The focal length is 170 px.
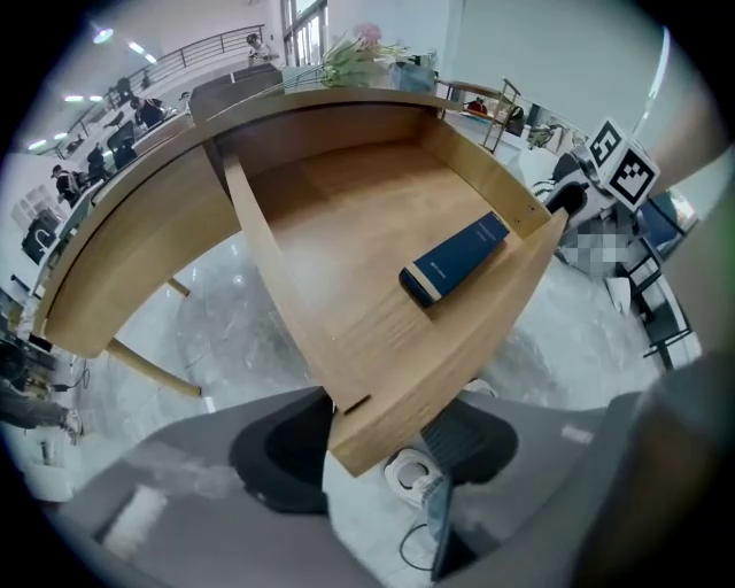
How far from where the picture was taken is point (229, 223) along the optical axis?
166 millimetres

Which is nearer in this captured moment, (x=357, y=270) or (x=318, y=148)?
(x=357, y=270)

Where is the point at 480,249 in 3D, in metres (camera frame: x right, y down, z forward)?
(0.117, -0.053, 0.167)

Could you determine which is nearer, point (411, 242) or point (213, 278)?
point (411, 242)

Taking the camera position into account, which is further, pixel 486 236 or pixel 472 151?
pixel 472 151

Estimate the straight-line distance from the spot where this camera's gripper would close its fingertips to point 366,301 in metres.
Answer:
0.07

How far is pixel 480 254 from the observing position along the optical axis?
0.539 feet

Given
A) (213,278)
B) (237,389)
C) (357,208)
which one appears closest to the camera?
(357,208)

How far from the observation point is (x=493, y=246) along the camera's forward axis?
172 millimetres

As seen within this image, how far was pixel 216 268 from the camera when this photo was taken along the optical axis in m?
0.54

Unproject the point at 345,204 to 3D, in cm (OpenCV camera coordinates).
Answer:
(-3.1, -10.7, 18.2)

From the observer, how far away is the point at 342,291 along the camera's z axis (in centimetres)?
15.4

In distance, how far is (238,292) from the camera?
0.50 metres

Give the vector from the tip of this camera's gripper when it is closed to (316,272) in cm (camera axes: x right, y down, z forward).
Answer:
(-5.9, -7.7, 4.3)

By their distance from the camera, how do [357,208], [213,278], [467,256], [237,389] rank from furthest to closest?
1. [213,278]
2. [237,389]
3. [357,208]
4. [467,256]

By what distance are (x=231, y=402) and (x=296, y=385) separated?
19.6cm

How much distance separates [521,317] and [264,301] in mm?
838

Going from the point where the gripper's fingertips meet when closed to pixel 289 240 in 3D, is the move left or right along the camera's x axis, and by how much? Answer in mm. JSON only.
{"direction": "left", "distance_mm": 90}

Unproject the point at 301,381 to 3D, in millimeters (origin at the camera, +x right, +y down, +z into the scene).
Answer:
(-172, 202, 382)

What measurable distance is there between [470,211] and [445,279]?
0.15 m

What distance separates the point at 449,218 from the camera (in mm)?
206

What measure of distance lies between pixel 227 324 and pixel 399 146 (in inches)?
24.98

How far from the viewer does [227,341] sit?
1.370ft

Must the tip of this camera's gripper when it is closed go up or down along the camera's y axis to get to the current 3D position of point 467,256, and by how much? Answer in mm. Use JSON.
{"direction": "up", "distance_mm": 96}

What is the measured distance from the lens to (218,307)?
1.537 feet

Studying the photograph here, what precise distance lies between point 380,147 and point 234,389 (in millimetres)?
631

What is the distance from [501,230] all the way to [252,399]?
0.60 metres
